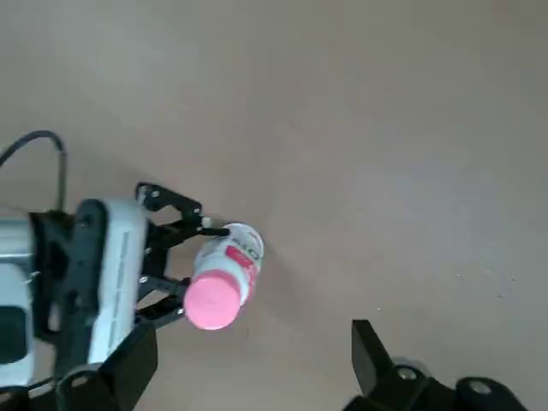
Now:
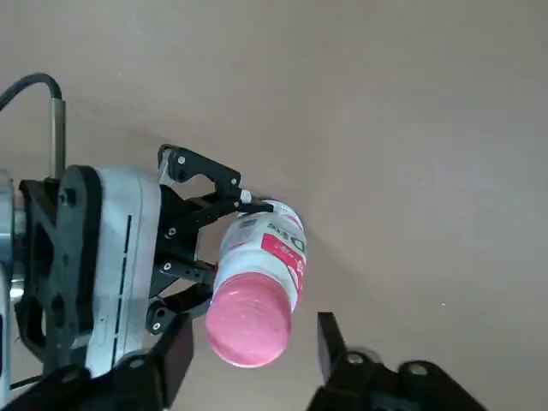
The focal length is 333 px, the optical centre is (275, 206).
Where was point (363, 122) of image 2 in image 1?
[309, 163]
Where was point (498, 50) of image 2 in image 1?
[407, 114]
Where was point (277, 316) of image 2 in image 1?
[232, 294]
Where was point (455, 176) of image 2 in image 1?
[380, 205]
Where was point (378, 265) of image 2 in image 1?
[323, 274]
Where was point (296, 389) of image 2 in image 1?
[258, 378]
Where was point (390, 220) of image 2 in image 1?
[332, 239]
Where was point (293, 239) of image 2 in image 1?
[250, 250]
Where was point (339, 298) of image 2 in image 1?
[292, 301]
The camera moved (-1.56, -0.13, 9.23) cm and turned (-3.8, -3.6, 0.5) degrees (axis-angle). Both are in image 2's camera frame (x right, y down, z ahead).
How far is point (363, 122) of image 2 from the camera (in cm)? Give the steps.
Same point in image 1: (309, 163)
Lens distortion: small
With the camera's turn undone = (309, 163) rotated by (3.8, 3.6, -0.5) degrees = (330, 139)
Parallax in x = 330 - 363 = -33 px
Pixels from centre = 330 - 275 = 55 px
Depth = (focal length · move right - pixels from centre · move ahead) / parallax = (333 · (-1.56) - 55 · 9.23) / (-33) = (-519.48 - 507.65) / (-33) = -1027.13 / (-33) = 31.1 cm
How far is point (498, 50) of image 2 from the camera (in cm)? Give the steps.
Same point in image 1: (407, 114)
Lens distortion: small
With the camera's turn undone = (407, 114) rotated by (3.8, 3.6, -0.5) degrees = (434, 85)
Parallax in x = 434 - 498 = -64 px
Pixels from centre = 434 - 275 = 159 px
Depth = (focal length · move right - pixels from centre · move ahead) / parallax = (333 · (-1.56) - 159 · 9.23) / (-64) = (-519.48 - 1467.57) / (-64) = -1987.05 / (-64) = 31.0 cm
